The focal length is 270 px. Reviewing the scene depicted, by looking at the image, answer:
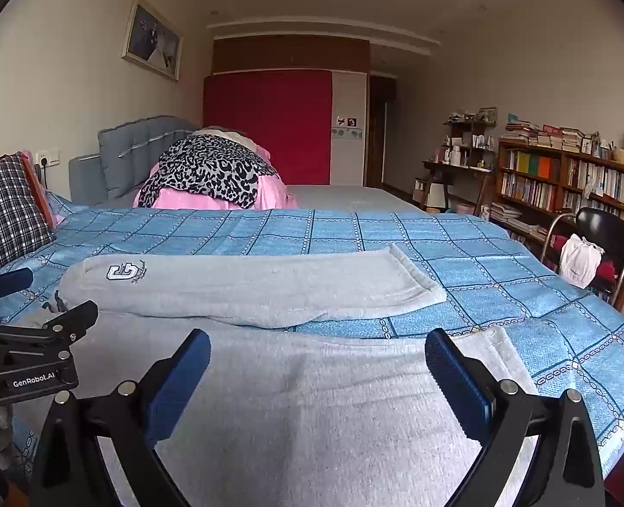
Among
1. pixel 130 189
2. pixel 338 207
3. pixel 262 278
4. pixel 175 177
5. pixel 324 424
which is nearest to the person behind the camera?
pixel 324 424

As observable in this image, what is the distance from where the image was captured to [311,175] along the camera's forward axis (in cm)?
354.5

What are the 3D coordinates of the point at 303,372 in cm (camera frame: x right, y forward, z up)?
(-0.8, 23.7, -11.3)

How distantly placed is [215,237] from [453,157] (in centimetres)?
299.4

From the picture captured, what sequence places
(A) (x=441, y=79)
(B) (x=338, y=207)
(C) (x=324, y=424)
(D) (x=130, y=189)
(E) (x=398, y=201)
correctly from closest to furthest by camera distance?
(C) (x=324, y=424) < (D) (x=130, y=189) < (B) (x=338, y=207) < (E) (x=398, y=201) < (A) (x=441, y=79)

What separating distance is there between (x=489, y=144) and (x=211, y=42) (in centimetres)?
404.9

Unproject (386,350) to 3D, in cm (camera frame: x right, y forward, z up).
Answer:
(8.1, 26.8, -10.5)

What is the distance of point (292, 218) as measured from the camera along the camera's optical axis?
75.2 cm

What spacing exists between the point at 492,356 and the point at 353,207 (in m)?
1.681

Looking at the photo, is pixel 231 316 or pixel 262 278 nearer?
pixel 231 316

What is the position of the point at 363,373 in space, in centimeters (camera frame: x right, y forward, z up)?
(4.9, 23.3, -11.4)

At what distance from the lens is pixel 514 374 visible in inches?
7.79

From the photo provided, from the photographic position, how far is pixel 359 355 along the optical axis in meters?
0.261

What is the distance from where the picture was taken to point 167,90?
2.016 m

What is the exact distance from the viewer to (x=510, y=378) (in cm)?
19.5

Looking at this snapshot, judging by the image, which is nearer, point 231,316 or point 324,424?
point 324,424

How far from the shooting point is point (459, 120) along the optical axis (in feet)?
8.732

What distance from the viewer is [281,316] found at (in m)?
0.327

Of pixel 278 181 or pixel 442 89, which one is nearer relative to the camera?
pixel 278 181

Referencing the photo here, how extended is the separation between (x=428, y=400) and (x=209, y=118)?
3.965m

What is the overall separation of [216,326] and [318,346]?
130 millimetres

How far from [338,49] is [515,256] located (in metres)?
4.046

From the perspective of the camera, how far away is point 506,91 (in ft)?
6.111
